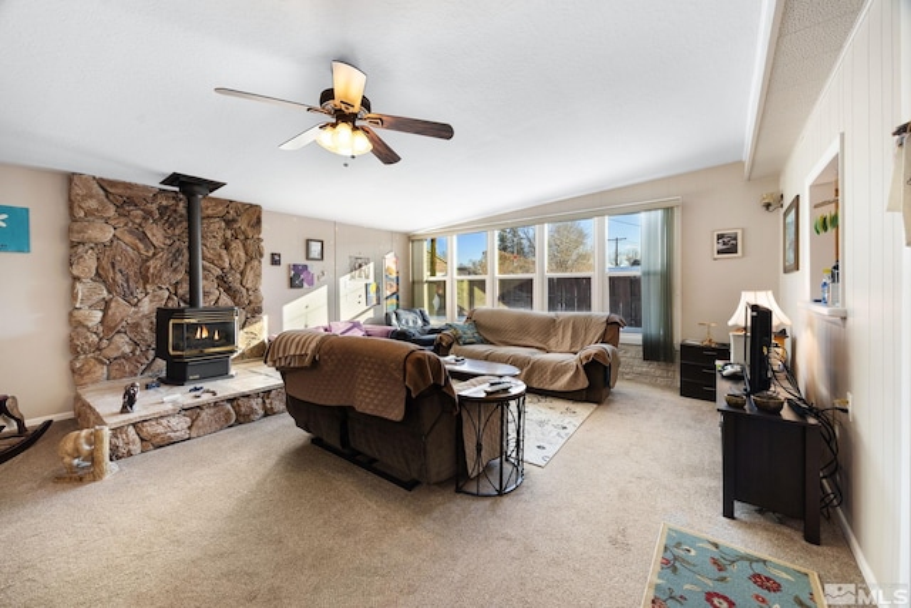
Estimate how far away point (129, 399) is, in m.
2.931
